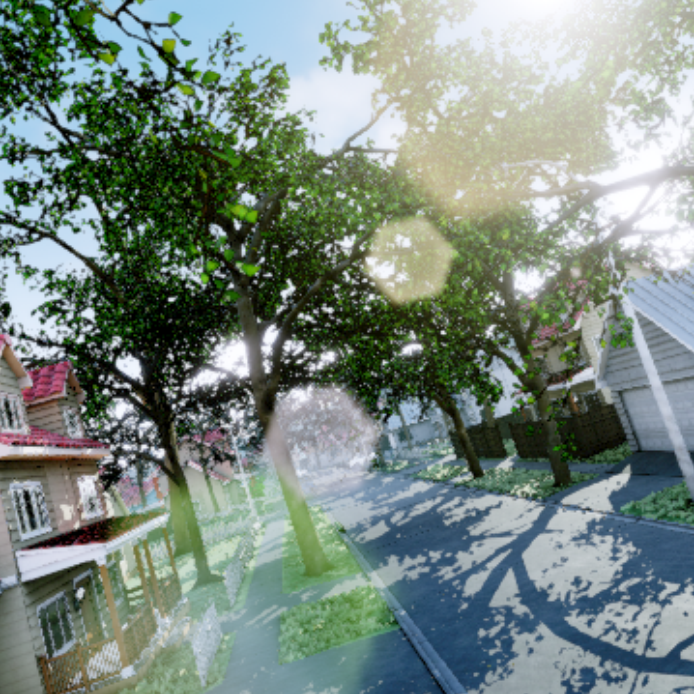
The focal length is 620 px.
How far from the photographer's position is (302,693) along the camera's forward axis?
11674mm

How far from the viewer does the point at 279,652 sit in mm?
14513

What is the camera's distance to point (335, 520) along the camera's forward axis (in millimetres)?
35886

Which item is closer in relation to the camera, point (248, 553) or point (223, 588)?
point (223, 588)

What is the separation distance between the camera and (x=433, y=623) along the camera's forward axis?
44.2ft

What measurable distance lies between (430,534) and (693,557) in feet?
38.7

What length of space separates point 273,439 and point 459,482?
54.2 feet

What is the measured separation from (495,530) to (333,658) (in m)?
8.98

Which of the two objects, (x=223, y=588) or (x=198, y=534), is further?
(x=198, y=534)

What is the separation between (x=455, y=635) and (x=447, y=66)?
66.6ft

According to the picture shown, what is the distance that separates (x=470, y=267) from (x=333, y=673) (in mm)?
8286

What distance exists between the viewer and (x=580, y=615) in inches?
445

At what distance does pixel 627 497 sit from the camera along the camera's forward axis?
61.9 feet

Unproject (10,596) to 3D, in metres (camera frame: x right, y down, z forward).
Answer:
(-7.72, 5.76, 14.70)

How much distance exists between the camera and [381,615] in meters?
15.2

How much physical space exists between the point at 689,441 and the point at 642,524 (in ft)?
21.0

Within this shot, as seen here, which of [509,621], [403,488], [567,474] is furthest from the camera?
[403,488]

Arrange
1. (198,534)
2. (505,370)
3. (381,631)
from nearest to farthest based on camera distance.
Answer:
(381,631) → (198,534) → (505,370)

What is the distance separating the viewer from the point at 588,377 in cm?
3488

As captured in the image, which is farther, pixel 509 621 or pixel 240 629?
pixel 240 629

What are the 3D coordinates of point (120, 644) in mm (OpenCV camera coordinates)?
(-5240, 6958, 14792)

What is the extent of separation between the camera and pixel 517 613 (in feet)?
40.8

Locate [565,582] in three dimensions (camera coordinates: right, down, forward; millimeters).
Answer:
(4763, 5107, 13276)
